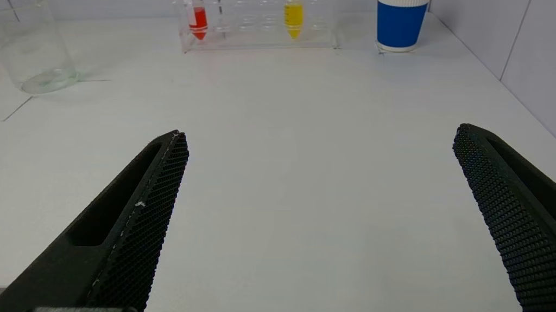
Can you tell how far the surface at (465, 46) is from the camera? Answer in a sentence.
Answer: The surface at (465, 46) sits about 20.5 inches away.
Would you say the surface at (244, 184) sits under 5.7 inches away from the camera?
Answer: no
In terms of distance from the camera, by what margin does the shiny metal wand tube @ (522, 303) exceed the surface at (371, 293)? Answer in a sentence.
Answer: This photo doesn't show any shiny metal wand tube.
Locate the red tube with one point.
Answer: (198, 20)
